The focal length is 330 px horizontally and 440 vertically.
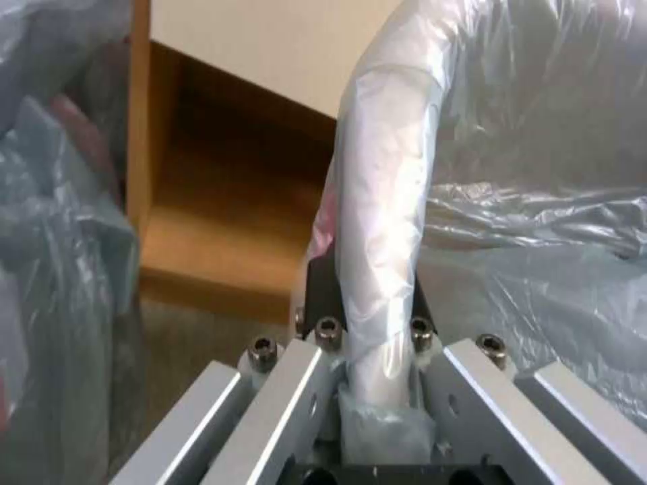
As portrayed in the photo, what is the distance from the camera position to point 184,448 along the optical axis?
0.224 ft

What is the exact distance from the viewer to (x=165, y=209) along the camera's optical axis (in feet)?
1.348

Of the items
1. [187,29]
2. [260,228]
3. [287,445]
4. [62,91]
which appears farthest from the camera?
[260,228]

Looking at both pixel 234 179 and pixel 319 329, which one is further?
pixel 234 179

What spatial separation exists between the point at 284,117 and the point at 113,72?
0.930ft

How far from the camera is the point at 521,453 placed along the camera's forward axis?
0.064 metres

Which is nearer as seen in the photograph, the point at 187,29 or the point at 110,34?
the point at 187,29

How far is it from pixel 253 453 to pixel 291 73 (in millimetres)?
216

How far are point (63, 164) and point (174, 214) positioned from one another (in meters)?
0.137

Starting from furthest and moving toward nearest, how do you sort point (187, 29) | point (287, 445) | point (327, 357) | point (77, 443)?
point (77, 443) > point (187, 29) > point (327, 357) > point (287, 445)

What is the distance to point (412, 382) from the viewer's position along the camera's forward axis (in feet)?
0.309

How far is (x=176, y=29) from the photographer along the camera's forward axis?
21.4cm

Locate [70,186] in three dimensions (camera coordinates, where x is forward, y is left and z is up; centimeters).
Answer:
(28.4, 21.9, 3.6)

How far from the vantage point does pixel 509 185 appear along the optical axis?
19.0 cm

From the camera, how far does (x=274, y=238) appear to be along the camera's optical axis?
46.9 centimetres

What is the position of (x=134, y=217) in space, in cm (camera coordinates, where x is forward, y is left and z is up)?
(31.6, 18.1, 1.8)

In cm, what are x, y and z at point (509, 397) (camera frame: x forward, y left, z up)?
(7.4, -4.2, -2.6)

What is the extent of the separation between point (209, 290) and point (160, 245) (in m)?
0.069

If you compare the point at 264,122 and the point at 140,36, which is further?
the point at 264,122

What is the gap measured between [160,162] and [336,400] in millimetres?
376

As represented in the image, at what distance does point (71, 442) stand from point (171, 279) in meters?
0.150

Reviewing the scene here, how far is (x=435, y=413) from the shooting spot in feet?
0.303

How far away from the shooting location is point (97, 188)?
0.306 m
